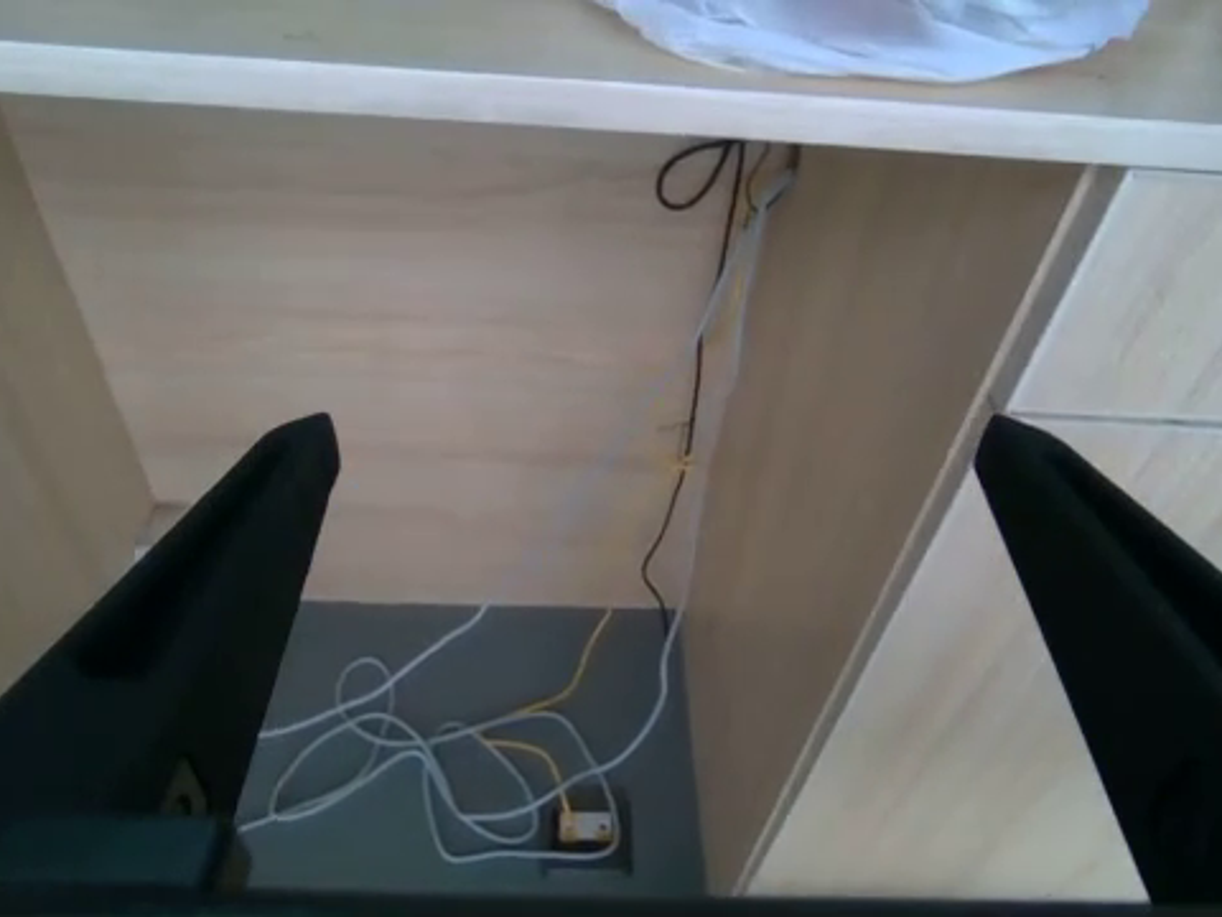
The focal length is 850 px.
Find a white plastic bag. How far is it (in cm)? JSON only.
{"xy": [905, 39], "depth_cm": 31.7}
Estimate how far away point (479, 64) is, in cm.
31.6
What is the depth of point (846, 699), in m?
0.631
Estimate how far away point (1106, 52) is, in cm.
38.9
